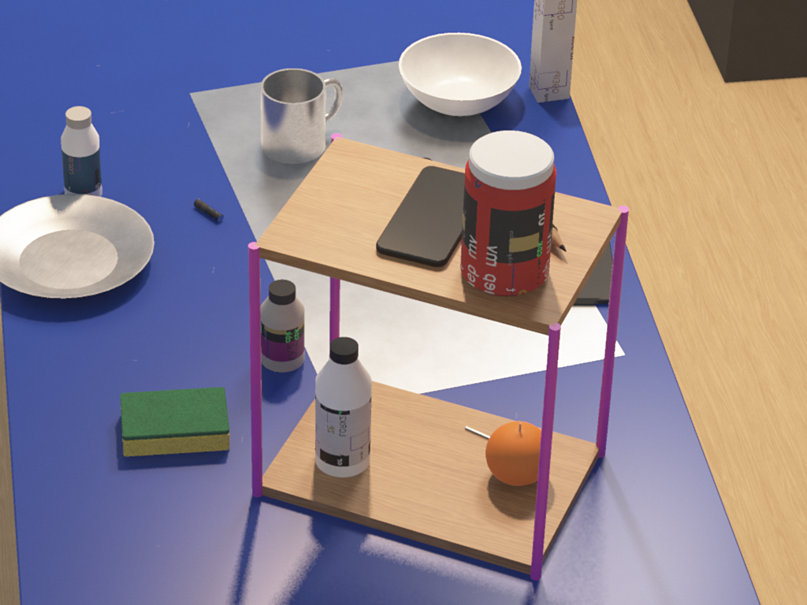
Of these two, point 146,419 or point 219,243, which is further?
point 219,243

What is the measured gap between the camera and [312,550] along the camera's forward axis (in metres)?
2.727

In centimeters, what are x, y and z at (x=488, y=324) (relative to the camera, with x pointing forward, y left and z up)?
(302.6, -9.7, -2.6)

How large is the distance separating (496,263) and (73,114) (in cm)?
81.5

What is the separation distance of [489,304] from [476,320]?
0.509 metres

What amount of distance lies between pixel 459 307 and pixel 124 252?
69.2cm

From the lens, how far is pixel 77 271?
10.106 feet

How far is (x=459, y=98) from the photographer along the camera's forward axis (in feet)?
10.815

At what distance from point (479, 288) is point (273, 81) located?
2.686 ft

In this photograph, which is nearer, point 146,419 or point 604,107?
point 146,419

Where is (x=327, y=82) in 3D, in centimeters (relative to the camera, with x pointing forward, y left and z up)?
(327.4, 9.5, 27.4)

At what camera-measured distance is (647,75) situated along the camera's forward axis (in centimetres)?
488.9

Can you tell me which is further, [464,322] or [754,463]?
[754,463]

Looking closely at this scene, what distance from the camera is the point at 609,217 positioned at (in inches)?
103.93

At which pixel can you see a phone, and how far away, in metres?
(427, 219), 2.615 metres

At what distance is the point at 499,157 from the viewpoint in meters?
2.471

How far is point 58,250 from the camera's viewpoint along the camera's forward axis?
3.110 m

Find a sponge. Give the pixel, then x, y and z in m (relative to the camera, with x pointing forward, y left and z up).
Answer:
[174, 421], at (2.836, 0.247, -0.129)

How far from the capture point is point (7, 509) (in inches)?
154.48
